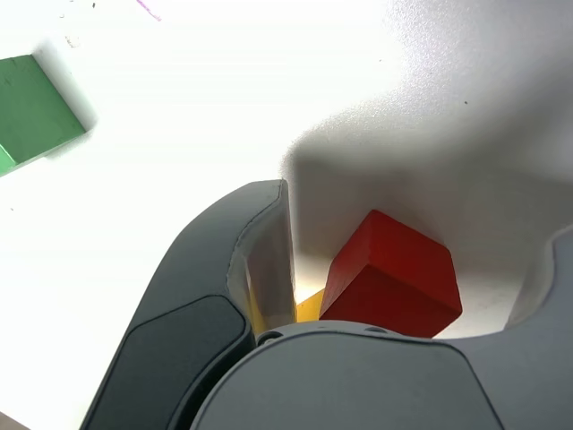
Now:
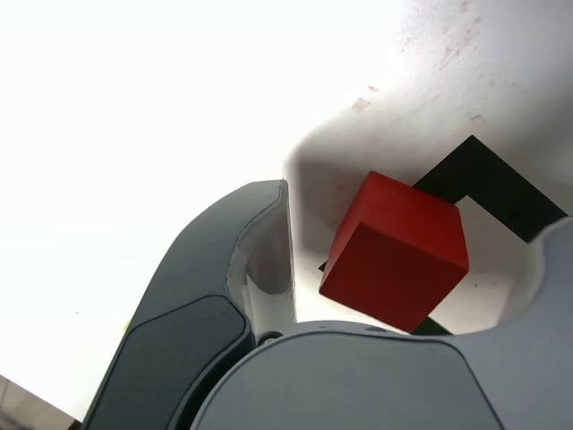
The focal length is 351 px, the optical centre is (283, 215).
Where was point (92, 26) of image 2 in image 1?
hidden
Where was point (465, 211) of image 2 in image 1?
hidden
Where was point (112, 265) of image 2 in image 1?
hidden
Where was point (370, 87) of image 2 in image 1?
hidden
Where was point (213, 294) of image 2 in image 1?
on the gripper
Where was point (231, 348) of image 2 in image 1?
on the gripper
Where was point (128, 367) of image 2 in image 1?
on the gripper
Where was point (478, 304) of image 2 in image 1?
out of view
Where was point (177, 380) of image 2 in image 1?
on the gripper
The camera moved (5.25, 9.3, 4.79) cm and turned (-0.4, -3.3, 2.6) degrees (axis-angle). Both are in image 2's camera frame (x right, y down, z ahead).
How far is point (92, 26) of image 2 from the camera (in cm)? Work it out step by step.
Match in image 1: hidden, so can't triangulate
Depth ≈ 14.8 cm
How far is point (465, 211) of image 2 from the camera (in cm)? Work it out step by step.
Match in image 1: hidden, so can't triangulate
Depth ≈ 14.6 cm
